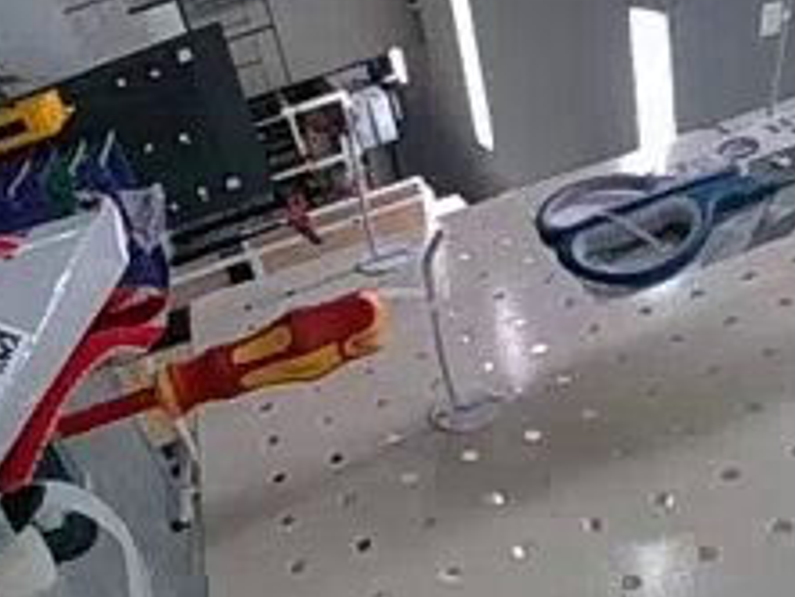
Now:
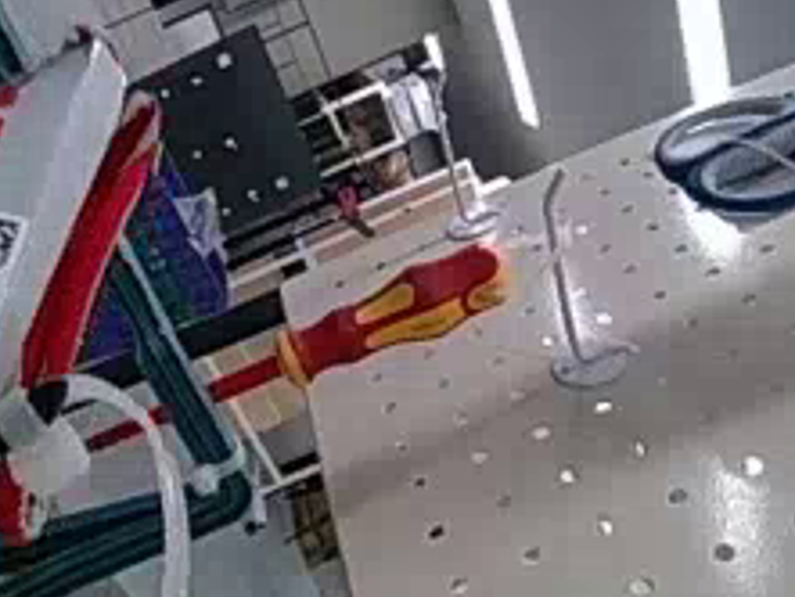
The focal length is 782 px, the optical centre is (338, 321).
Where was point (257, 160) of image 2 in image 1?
[210, 158]
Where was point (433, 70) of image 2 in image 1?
[396, 83]
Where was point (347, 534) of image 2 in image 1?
[213, 564]
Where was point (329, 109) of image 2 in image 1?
[289, 112]
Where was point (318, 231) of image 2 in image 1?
[265, 235]
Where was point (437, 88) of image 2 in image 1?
[397, 101]
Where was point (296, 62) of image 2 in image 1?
[260, 63]
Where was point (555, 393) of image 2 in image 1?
[429, 438]
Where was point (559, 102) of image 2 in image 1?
[513, 129]
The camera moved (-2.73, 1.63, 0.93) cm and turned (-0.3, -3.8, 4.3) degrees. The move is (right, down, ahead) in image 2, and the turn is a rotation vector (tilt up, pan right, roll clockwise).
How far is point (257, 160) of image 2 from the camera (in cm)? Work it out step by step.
Match in image 1: (210, 158)
Lens distortion: small
With the camera's turn undone = (210, 158) rotated by (0.3, 3.8, -4.3) degrees = (251, 163)
Disparity in x = 251 − 257 = -6 px, too small to triangulate
Depth ≈ 356.1 cm
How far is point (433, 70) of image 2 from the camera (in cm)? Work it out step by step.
Match in image 1: (396, 83)
Lens distortion: small
With the camera's turn undone = (396, 83) rotated by (0.3, 3.8, -4.3) degrees = (430, 71)
Disparity in x = 430 − 433 = -3 px, too small to triangulate
Depth ≈ 565.5 cm
